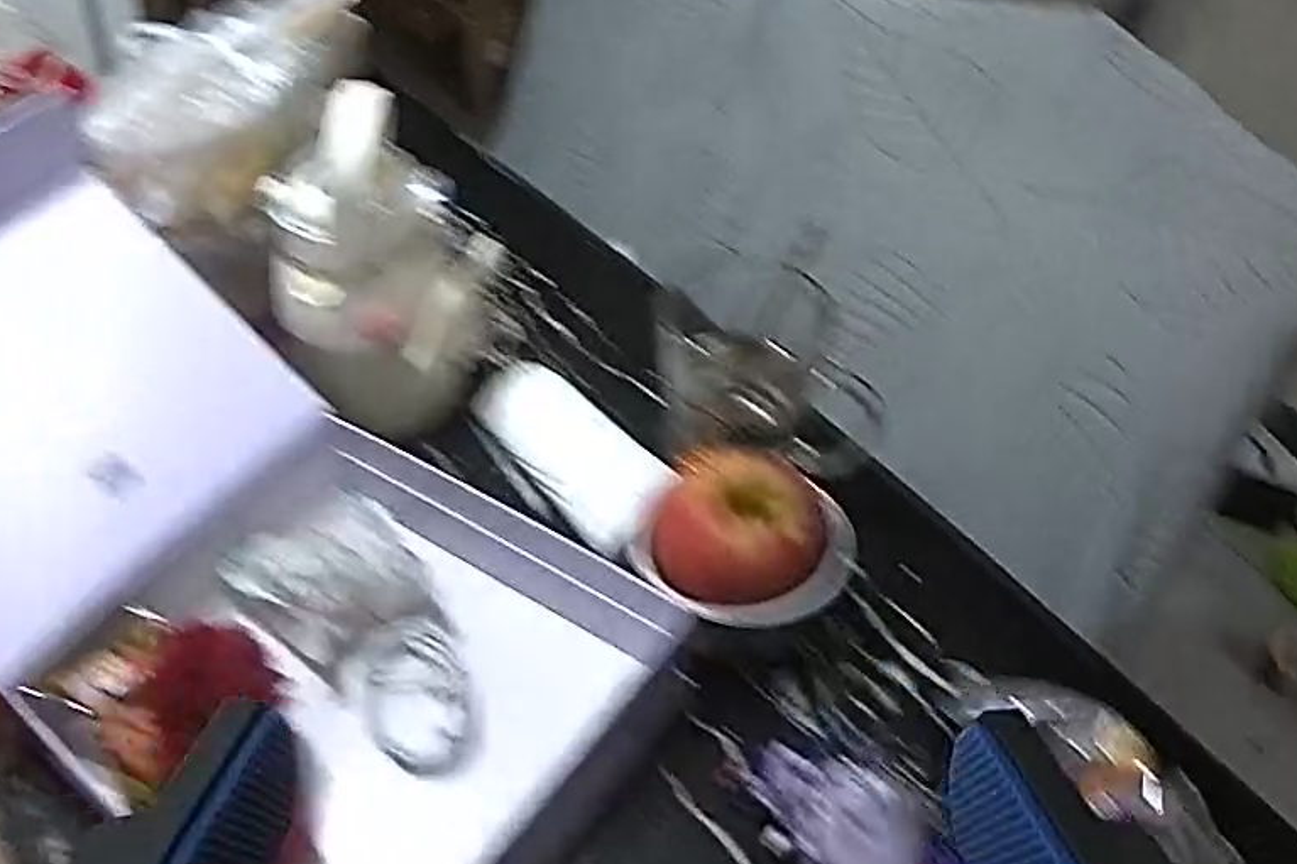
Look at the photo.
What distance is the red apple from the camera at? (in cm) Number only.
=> 44.6
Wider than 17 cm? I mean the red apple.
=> No
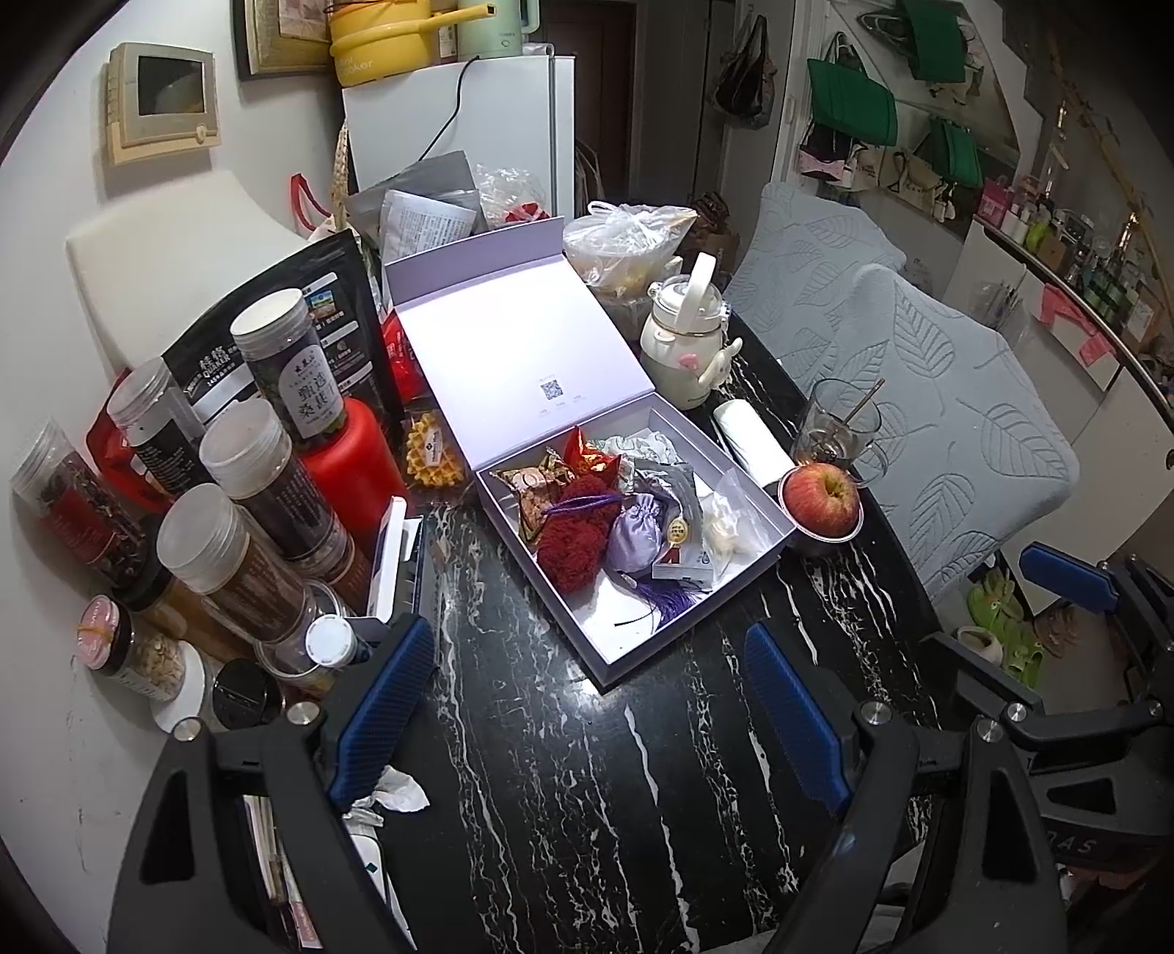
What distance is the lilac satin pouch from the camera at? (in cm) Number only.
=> 39.1
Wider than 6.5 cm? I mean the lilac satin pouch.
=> No
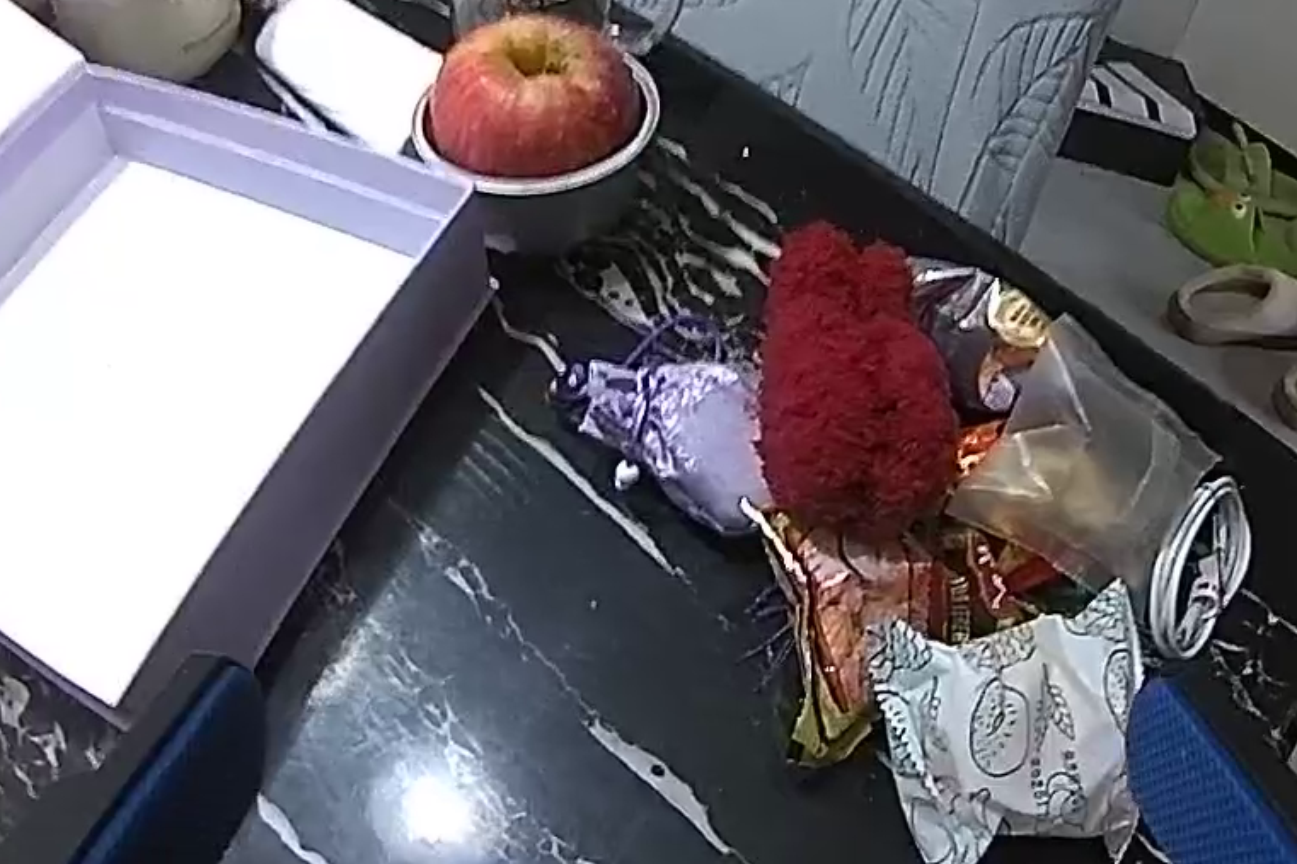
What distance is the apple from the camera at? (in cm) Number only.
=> 37.2
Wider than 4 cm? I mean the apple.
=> Yes
